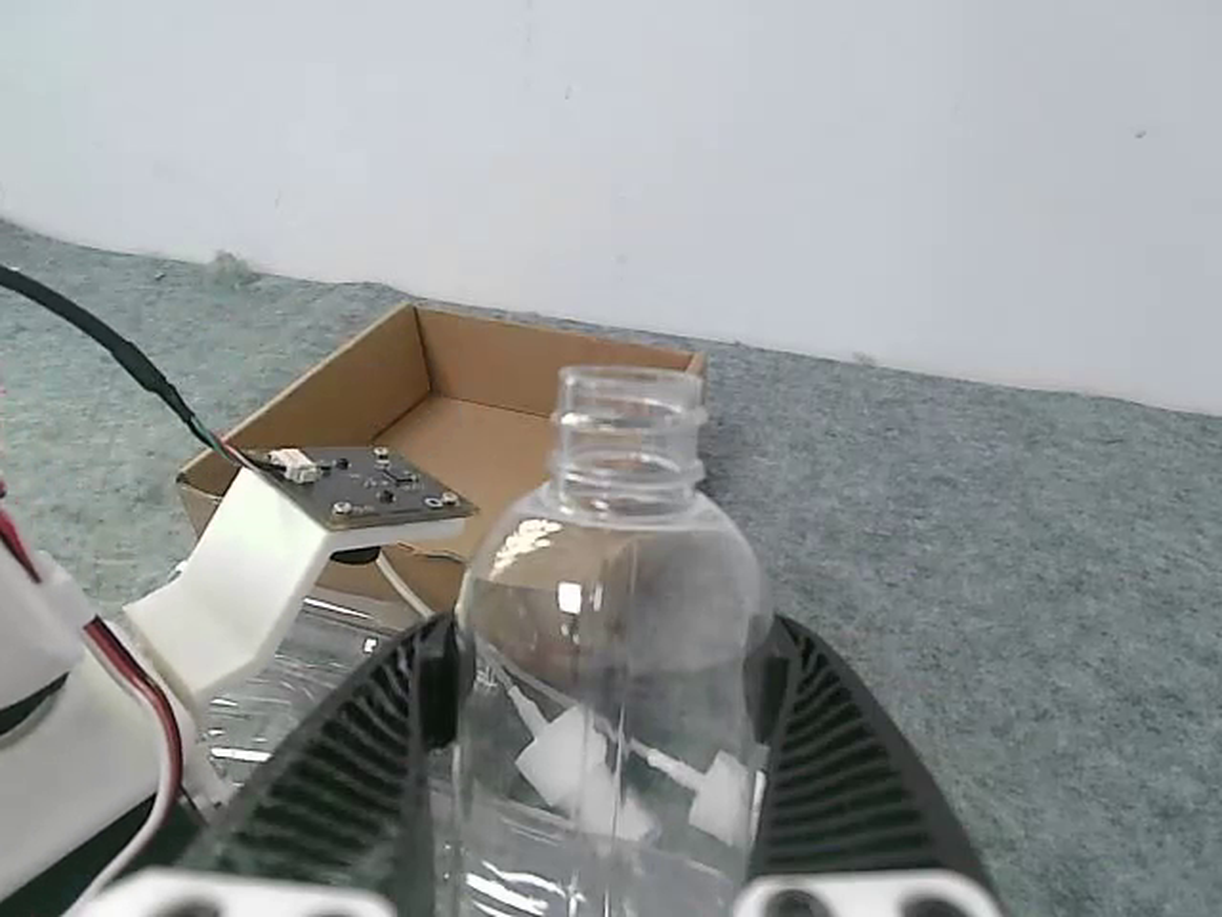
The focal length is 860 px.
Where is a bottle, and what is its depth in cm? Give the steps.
Location: (613, 616)
Edge pixels: (460, 640), (758, 644)
Size in pixels = sqrt((758 - 460)^2 + (644 - 640)^2) = 298 px
Physical size ≈ 4.1 cm
Depth = focal length * physical size / size in pixels = 860 * 4.1 / 298 = 11.8 cm
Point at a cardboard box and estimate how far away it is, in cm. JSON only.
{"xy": [451, 390], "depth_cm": 43.3}
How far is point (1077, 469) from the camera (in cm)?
39.9
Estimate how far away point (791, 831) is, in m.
0.088
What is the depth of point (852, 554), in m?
0.350
